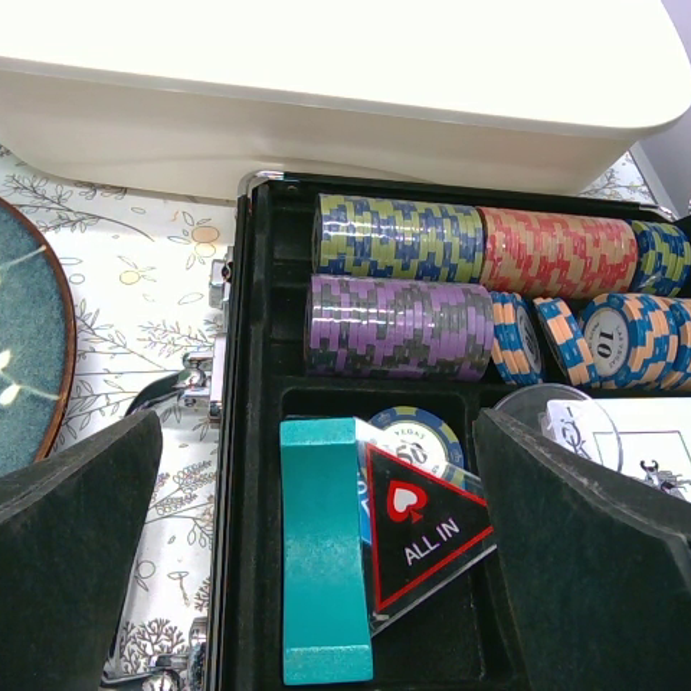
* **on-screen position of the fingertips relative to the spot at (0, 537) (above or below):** Above
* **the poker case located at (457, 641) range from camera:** 7 inches
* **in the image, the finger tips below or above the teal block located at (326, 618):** Above
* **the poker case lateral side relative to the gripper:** Right
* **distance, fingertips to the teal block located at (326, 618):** 2 inches
